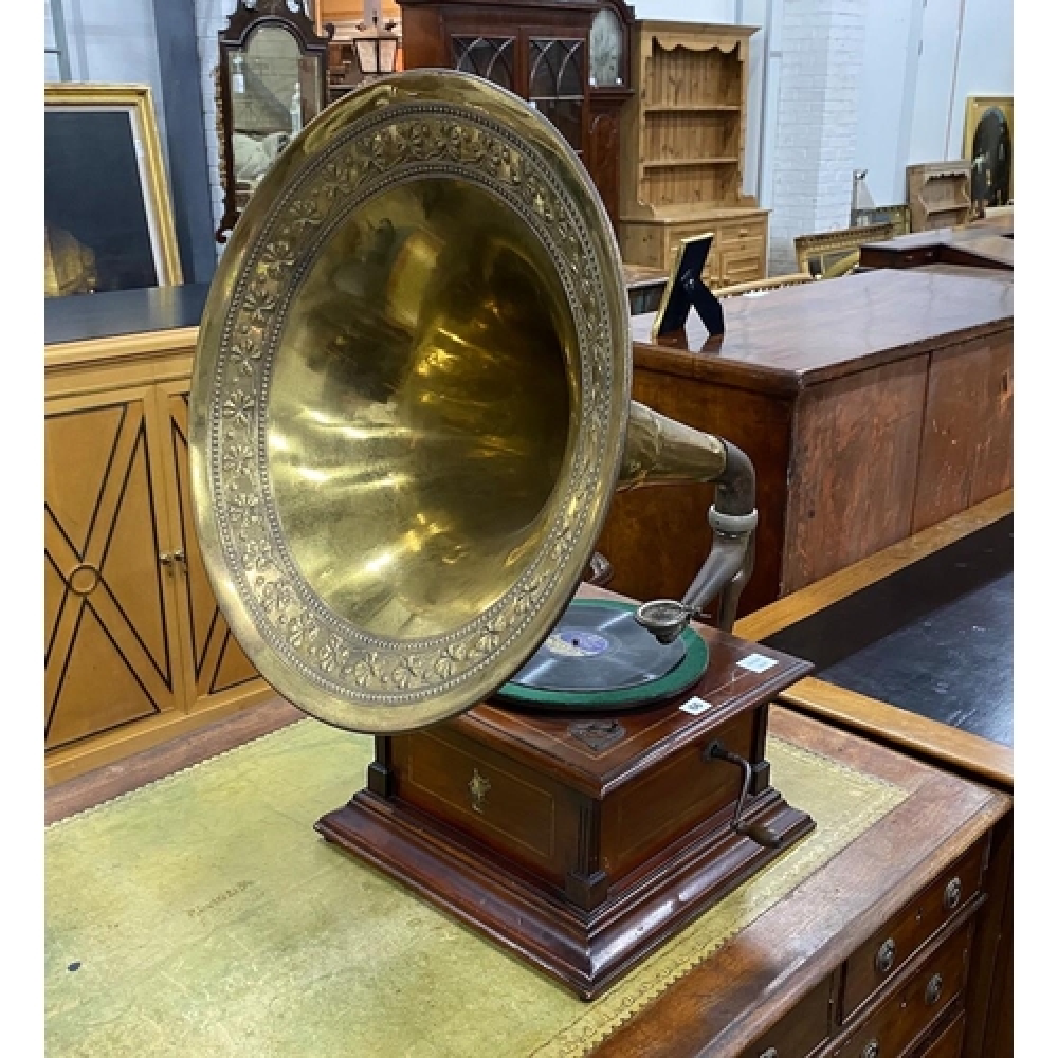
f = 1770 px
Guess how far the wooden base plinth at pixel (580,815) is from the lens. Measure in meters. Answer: 1.740 m
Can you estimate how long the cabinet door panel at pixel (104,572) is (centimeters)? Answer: 55.1 cm
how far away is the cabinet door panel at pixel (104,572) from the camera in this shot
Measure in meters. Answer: 2.999 m
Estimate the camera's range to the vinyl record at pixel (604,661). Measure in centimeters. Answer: 185.7 cm
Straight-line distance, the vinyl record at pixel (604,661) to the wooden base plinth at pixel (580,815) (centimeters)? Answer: 18.7 cm
